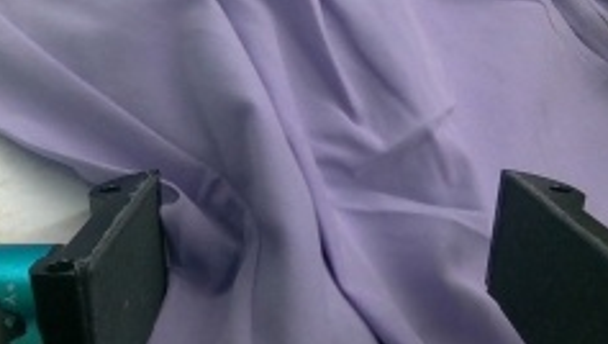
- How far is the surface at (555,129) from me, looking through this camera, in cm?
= 17.0
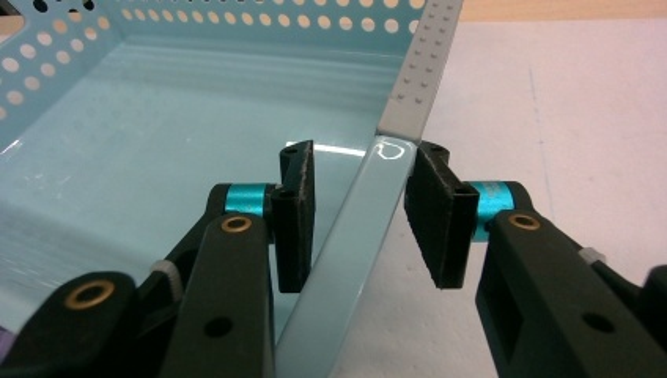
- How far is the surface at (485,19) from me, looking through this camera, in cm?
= 24.5
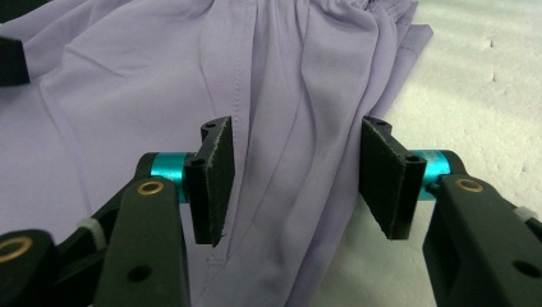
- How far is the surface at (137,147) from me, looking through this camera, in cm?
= 11.7
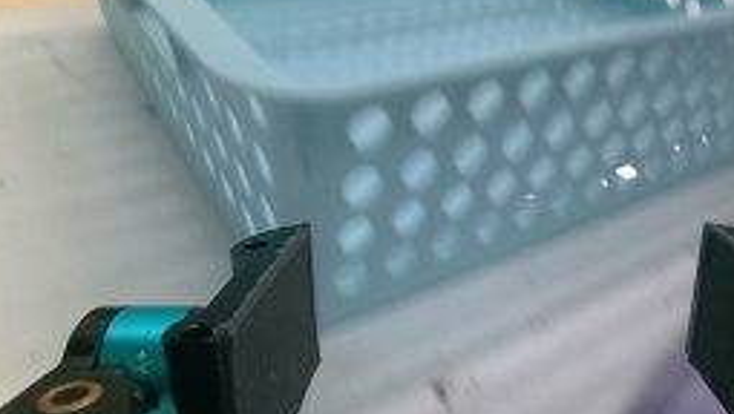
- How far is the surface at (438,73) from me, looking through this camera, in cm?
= 13.3
